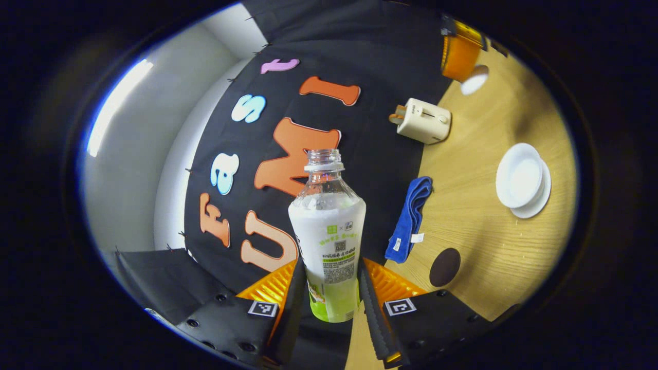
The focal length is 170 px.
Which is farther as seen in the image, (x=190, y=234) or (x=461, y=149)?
(x=190, y=234)

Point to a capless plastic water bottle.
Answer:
(329, 226)

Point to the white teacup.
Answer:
[520,174]

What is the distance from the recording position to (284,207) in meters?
0.630

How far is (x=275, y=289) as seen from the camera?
0.268 feet

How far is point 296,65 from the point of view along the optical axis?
27.73 inches

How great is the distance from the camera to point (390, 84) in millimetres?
612

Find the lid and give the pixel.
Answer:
(474, 80)

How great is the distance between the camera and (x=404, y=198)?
60.1 centimetres

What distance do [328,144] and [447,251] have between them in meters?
0.568

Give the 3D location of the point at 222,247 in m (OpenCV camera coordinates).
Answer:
(-0.579, 0.374, 0.709)

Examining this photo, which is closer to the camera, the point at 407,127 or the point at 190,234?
the point at 407,127

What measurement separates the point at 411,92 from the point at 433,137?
0.337 meters

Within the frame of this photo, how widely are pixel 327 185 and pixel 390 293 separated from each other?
0.089 meters

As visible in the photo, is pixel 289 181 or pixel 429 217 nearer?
pixel 429 217

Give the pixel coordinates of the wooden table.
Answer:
(488,241)

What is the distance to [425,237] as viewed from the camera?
1.267ft

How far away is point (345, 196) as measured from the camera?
10.3cm

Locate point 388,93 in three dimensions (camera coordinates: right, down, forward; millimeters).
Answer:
(288, -509, 619)

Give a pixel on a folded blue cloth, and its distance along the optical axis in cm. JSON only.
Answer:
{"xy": [410, 218], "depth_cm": 49.1}

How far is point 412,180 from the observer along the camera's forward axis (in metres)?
0.611

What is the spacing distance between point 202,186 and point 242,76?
0.925 metres

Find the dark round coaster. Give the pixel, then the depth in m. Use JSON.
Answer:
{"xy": [444, 267], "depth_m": 0.234}
